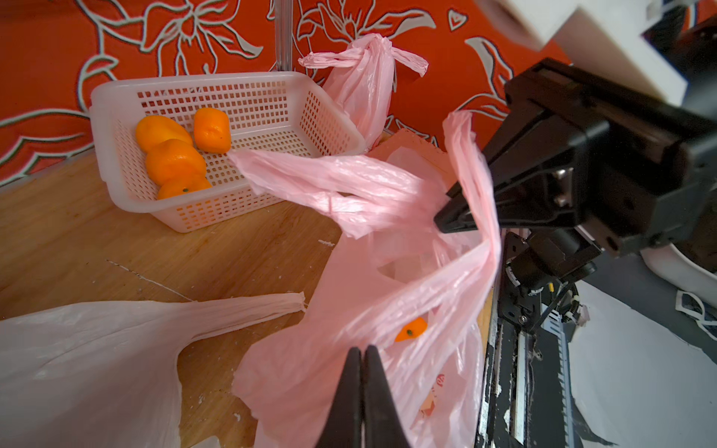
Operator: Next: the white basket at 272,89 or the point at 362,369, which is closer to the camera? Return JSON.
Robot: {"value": "point at 362,369"}
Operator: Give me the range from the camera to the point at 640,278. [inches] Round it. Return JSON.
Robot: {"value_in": 22}
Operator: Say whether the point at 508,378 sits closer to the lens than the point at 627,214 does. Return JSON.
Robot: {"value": false}
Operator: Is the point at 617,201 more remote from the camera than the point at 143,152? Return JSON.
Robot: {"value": false}
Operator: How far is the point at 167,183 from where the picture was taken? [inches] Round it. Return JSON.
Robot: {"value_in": 14}
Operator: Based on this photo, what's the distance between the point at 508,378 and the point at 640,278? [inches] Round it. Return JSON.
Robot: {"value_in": 18}
